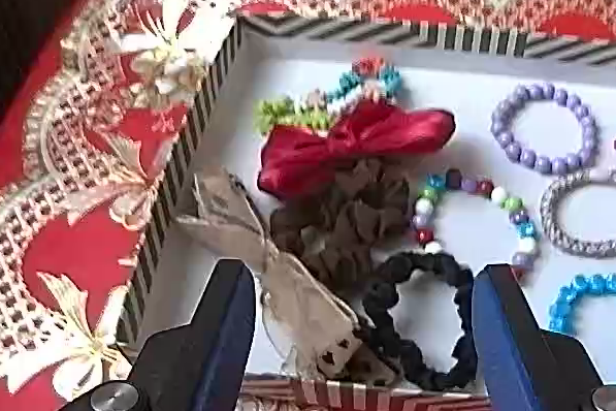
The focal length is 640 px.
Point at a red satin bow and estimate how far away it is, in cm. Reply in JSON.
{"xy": [296, 160], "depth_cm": 32.9}
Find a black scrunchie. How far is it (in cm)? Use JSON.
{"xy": [399, 351], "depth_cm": 26.2}
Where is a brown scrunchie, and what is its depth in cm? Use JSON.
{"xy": [365, 207], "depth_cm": 30.9}
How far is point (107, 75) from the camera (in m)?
0.41
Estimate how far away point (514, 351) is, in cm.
9.2
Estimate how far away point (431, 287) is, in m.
0.30
